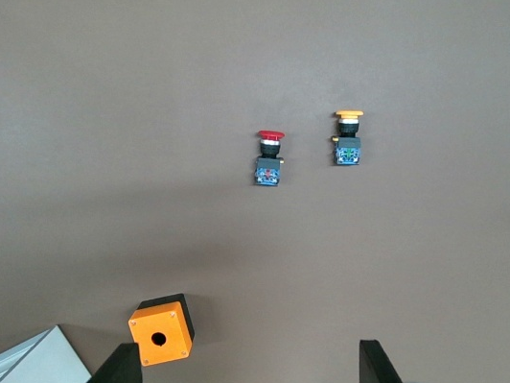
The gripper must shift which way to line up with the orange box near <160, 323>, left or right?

left

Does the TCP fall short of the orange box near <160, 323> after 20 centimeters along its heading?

yes

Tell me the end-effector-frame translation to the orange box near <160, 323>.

left 15.1 centimeters / down 14.4 centimeters / forward 36.0 centimeters

